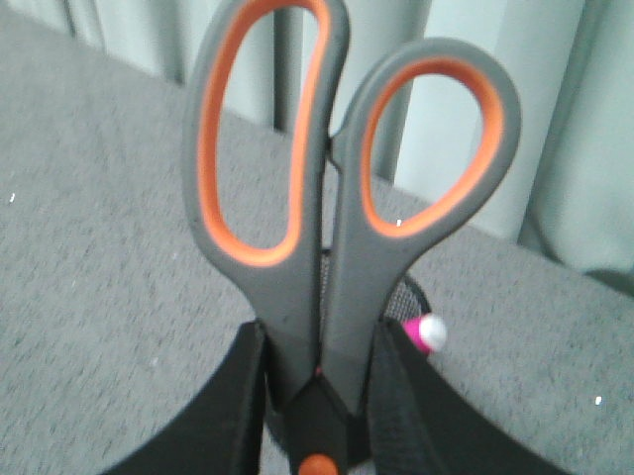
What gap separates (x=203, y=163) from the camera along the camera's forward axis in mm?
119

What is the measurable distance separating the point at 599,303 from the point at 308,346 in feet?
1.192

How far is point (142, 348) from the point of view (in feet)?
1.074

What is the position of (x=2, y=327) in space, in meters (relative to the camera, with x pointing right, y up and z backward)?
(-0.215, -0.067, -0.330)

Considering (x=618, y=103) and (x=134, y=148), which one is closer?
(x=618, y=103)

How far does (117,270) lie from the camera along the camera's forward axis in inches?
14.79

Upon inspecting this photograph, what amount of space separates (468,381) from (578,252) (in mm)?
210

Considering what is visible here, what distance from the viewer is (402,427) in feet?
0.252

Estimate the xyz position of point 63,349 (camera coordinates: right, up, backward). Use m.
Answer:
(-0.169, -0.081, -0.322)

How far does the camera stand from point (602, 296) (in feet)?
1.315

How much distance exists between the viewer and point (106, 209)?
1.398 ft

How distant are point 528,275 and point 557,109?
0.138 metres

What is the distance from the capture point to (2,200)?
0.422m

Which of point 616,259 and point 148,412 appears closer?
point 148,412

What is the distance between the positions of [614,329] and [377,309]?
343 mm

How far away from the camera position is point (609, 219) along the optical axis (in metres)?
0.429

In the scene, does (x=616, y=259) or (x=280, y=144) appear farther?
(x=280, y=144)
